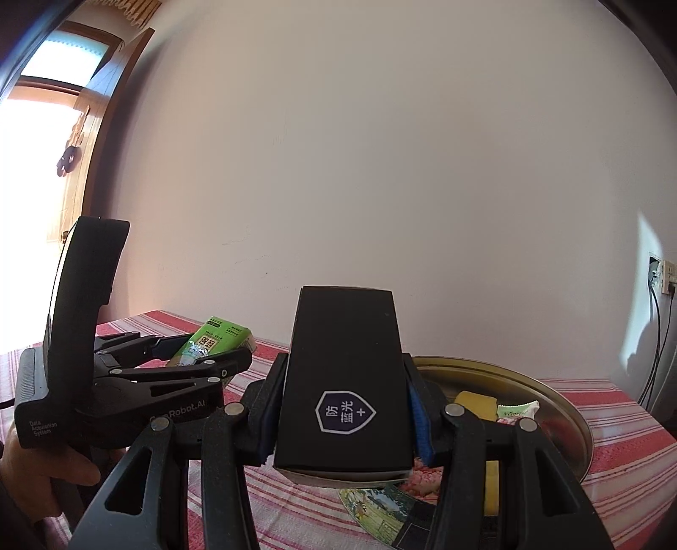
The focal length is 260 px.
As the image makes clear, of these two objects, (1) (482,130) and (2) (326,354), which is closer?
(2) (326,354)

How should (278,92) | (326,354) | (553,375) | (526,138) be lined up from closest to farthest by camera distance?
(326,354) < (526,138) < (553,375) < (278,92)

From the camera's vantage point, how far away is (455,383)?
12.45 inches

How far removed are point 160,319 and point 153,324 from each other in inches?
1.61

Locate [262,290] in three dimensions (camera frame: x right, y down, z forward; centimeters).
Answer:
(-15.7, -0.3, 51.0)

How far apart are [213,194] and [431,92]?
50.5 centimetres

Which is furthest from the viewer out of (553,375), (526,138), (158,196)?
(158,196)

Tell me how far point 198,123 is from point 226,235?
34.3cm

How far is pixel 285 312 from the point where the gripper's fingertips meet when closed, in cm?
38.9

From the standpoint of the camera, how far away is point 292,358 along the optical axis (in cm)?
9.5

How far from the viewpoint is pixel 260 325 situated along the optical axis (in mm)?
524

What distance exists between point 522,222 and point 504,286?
0.389ft

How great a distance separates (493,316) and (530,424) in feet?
1.294

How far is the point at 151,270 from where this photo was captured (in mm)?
611

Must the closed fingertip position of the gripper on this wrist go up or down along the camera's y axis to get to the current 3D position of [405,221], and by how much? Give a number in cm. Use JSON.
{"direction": "up", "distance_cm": 15.4}

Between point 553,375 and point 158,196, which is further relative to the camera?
point 158,196

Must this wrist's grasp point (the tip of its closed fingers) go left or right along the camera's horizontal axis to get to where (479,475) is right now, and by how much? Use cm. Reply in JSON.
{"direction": "right", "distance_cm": 3.3}

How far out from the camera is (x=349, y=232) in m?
0.445

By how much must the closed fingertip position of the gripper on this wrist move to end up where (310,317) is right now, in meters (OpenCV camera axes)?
(-0.014, -0.025, -0.016)

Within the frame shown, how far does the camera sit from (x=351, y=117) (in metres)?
0.409

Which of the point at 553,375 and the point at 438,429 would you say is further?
the point at 553,375

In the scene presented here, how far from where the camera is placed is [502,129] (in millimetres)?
339

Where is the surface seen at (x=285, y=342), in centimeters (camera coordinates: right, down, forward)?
(-11.1, 10.3, 51.4)

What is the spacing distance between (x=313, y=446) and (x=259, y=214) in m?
0.489

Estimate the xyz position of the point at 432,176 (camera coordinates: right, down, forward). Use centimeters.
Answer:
(15.5, -19.4, 39.2)

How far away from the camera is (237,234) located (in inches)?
20.01

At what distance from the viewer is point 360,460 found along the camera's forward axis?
67 mm
